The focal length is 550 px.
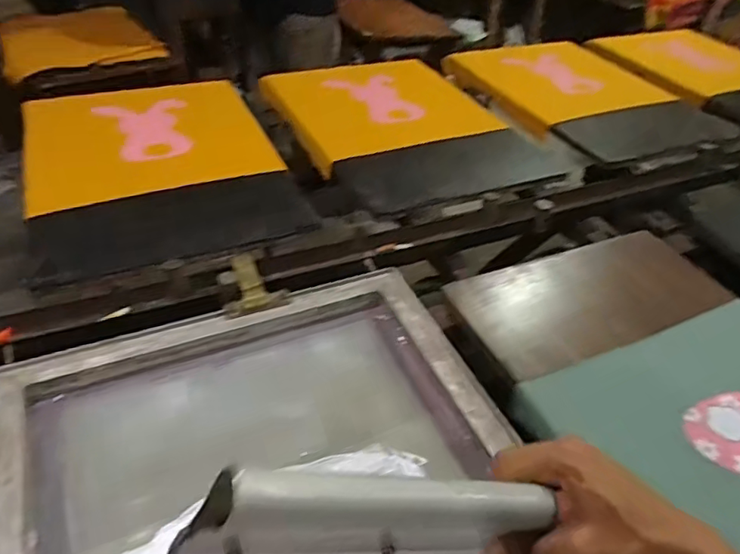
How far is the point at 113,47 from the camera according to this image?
169.7 cm

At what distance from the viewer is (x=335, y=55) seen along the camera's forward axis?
2358 millimetres

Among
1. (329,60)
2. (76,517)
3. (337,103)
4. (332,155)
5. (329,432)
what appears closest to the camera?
(76,517)

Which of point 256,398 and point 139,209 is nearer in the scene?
point 256,398

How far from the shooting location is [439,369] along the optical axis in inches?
23.98

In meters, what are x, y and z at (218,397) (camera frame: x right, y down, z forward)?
(-0.161, 0.128, 0.591)

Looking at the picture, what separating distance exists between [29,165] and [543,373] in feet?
2.874

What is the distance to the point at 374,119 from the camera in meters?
1.158

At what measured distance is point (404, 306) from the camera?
0.678 m

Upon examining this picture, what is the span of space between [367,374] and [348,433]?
0.069m

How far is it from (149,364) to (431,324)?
0.321 metres

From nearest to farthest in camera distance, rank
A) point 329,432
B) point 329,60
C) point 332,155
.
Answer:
1. point 329,432
2. point 332,155
3. point 329,60

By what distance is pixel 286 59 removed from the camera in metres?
2.363

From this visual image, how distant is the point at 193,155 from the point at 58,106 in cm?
30.6

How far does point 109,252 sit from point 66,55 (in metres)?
1.227

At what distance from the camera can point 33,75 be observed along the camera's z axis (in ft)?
5.324

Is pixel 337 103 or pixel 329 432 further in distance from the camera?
pixel 337 103

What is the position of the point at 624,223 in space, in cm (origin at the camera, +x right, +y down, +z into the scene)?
(55.3, -11.5, 119.3)

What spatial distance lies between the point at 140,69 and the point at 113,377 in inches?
58.38

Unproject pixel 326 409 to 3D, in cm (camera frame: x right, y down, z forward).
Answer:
(-4.6, 14.1, 58.7)

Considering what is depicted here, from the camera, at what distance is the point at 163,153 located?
0.998 metres

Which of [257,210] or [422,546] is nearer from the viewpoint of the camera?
[422,546]

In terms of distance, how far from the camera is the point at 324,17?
7.485 ft
